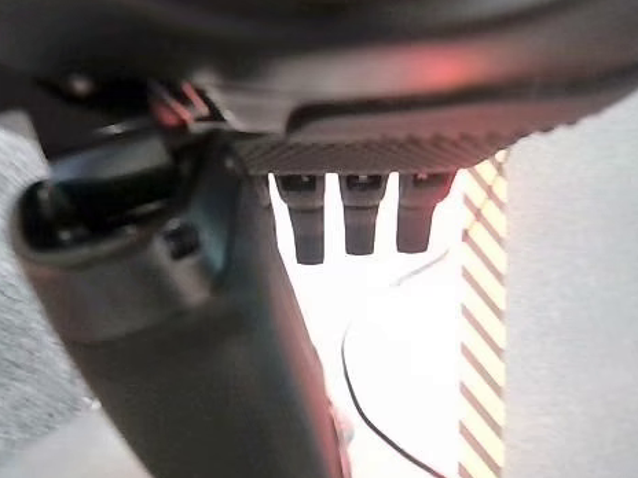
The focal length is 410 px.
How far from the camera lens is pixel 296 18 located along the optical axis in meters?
0.048

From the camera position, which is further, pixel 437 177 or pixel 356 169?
pixel 437 177

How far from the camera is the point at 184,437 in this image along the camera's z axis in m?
0.070

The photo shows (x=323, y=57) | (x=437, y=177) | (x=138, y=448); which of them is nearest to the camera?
(x=323, y=57)

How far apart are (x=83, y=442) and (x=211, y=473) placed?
64 mm

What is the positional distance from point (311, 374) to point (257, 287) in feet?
0.080

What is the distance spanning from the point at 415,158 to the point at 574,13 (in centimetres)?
3.1

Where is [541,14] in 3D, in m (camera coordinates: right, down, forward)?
(0.024, -0.024, 0.048)

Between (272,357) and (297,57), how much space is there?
0.045m

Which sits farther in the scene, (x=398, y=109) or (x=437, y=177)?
(x=437, y=177)

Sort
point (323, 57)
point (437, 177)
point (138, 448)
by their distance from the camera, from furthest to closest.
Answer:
point (437, 177)
point (138, 448)
point (323, 57)

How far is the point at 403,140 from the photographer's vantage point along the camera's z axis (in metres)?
0.065

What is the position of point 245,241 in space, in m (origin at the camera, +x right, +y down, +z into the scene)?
(-0.011, 0.000, 0.064)

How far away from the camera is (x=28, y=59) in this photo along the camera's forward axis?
0.168 feet

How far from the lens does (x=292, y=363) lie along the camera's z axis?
72 mm

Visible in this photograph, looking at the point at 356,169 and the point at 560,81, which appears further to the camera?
the point at 356,169

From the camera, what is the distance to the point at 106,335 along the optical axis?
6.1 centimetres

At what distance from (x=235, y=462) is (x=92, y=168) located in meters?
0.056

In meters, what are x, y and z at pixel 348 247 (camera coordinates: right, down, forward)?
(0.011, 0.003, 0.150)

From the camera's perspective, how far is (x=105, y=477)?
0.336 feet

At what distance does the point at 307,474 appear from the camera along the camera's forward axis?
81 millimetres

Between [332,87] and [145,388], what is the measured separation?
5.3cm

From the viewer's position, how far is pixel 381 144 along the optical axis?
0.067 meters
